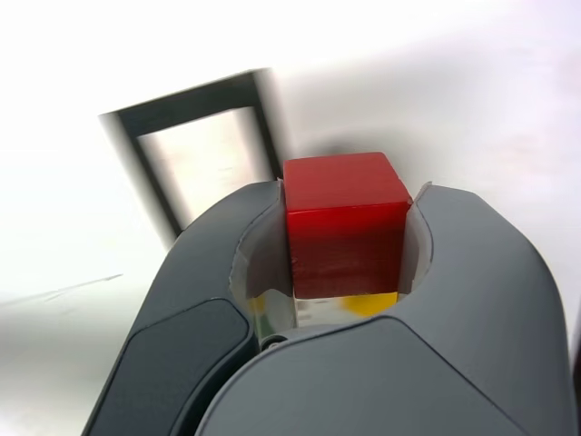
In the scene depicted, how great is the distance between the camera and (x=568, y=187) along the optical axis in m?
0.26

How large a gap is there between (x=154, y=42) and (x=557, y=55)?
0.24 meters

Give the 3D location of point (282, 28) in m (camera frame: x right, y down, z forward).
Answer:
(-0.003, -0.105, 0.195)

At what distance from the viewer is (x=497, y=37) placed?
0.21m

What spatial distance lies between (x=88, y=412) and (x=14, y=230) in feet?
0.68

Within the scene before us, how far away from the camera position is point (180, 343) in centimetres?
6.8

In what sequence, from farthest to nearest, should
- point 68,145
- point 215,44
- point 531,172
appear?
1. point 531,172
2. point 68,145
3. point 215,44

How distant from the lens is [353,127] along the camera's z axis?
225 millimetres

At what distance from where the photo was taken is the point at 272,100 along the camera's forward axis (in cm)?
21.3

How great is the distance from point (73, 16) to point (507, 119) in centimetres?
26.4

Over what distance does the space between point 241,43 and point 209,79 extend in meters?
0.03

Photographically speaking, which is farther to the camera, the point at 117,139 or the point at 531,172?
the point at 531,172

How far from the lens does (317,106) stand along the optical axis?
0.22m

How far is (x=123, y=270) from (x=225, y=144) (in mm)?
126

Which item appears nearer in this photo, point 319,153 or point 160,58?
point 160,58

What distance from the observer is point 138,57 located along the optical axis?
19.7 centimetres

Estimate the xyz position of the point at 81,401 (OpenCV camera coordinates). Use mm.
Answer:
(-196, 174, 333)

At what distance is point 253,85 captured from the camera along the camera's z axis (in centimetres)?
20.9

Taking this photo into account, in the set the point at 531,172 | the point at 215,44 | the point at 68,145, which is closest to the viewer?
the point at 215,44

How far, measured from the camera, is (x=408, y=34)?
0.20 metres

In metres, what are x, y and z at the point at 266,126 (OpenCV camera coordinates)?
(-0.013, -0.057, 0.221)

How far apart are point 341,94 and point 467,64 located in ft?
0.25

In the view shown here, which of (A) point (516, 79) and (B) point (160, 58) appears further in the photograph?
(A) point (516, 79)
